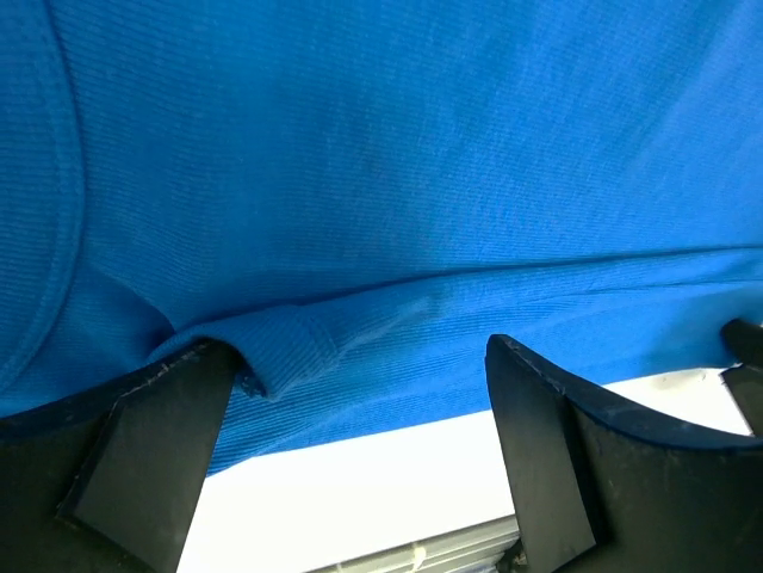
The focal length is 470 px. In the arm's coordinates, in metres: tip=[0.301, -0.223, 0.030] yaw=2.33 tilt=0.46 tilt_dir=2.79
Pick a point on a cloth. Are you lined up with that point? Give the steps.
Cloth: pixel (342, 190)
Spot straight below the gripper: (346, 327)
Error right in the picture ≈ 0.003 m
Error up in the picture ≈ 0.045 m
Picture right, in the arm's axes = (cos(yaw), sin(yaw)) = (cos(2.33), sin(2.33)) = (-0.688, 0.725)
Picture up, in the arm's axes = (-sin(yaw), cos(yaw)) = (-0.725, -0.688)
Move = error right × picture right + error up × picture up = 0.003 × (-0.688, 0.725) + 0.045 × (-0.725, -0.688) = (-0.035, -0.029) m
Goal = tip + move = (0.301, -0.223) + (-0.035, -0.029) = (0.266, -0.252) m
Length of the move = √((-0.035)² + (-0.029)²) = 0.045 m
Lined up (within 0.02 m)? 0.045 ≥ 0.02, so no
